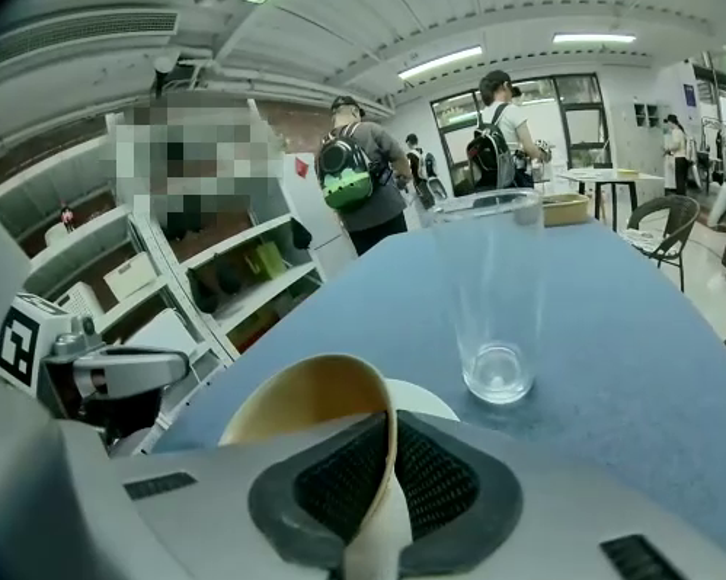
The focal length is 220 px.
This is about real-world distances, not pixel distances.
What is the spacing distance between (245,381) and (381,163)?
139.9cm

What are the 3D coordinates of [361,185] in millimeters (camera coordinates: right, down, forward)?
(-18, -608, 1226)

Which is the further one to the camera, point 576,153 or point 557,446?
point 576,153

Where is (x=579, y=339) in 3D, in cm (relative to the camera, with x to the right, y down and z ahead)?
(20.1, 4.4, 14.5)

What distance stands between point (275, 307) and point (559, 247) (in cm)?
219.6

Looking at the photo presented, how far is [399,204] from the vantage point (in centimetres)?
142.2

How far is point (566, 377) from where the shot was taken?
0.408 feet

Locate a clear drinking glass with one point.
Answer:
(493, 313)

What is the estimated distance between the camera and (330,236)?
2.093 meters

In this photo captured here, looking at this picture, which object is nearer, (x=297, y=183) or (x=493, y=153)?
(x=493, y=153)

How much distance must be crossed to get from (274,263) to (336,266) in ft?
1.934

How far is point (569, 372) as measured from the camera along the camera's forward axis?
0.413 ft

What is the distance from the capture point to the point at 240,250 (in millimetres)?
1859

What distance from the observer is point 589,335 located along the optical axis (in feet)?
0.467

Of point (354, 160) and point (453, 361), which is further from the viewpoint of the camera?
point (354, 160)

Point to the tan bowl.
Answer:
(304,393)

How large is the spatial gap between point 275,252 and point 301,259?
0.752 ft

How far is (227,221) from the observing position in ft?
5.994

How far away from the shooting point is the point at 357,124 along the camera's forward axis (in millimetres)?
1241
